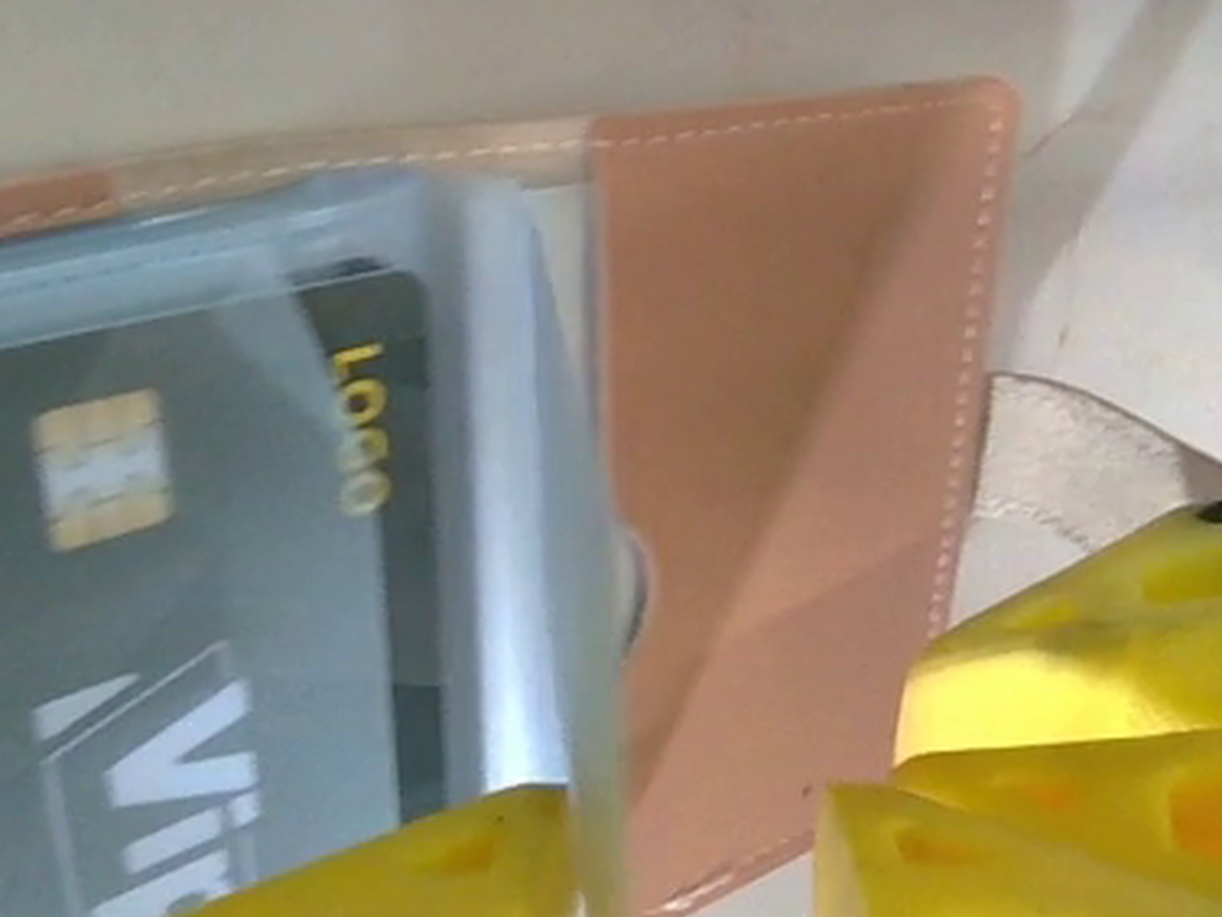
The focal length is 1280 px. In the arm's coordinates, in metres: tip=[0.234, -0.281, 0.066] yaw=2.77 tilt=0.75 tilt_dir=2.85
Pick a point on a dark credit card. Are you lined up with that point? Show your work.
Dark credit card: pixel (118, 632)
Going straight down, the gripper lands at: (429, 642)
Error right in the image ≈ -0.026 m
Error up in the image ≈ 0.014 m
Image right, in the arm's axes = (cos(yaw), sin(yaw)) = (cos(2.77), sin(2.77)) = (-0.932, 0.363)
Image up, in the arm's axes = (-sin(yaw), cos(yaw)) = (-0.363, -0.932)
Move = error right × image right + error up × image up = -0.026 × (-0.932, 0.363) + 0.014 × (-0.363, -0.932) = (0.019, -0.022) m
Goal = tip + move = (0.234, -0.281) + (0.019, -0.022) = (0.253, -0.303) m
Distance to move = √(0.019² + (-0.022)²) = 0.029 m
Lined up (within 0.02 m)? 0.029 ≥ 0.02, so no
